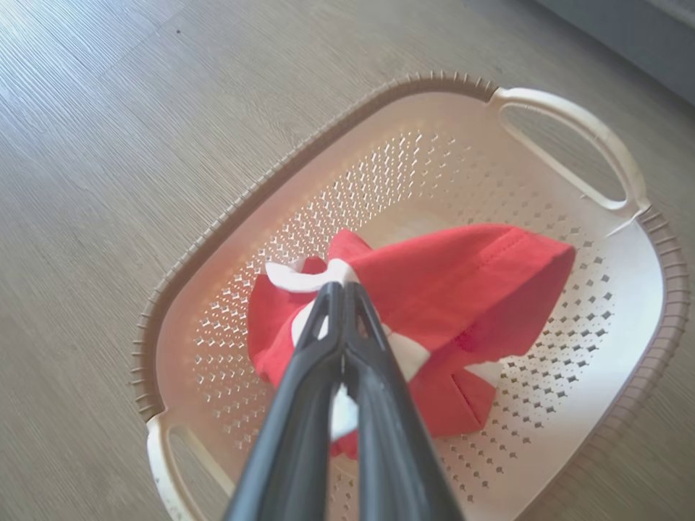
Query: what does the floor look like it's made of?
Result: it looks like wood or wood-effect planks.
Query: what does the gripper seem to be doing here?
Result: it seems to be picking up or dropping off some fabric at a laundry basket.
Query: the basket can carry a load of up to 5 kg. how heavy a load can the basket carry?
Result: it can carry up to 5 kg.
Query: Check if the basket seen at <672, 318> is closer to camera than pixel <608, 30>. Yes or no?
Result: yes
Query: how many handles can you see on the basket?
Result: there are two handles, one at each end.
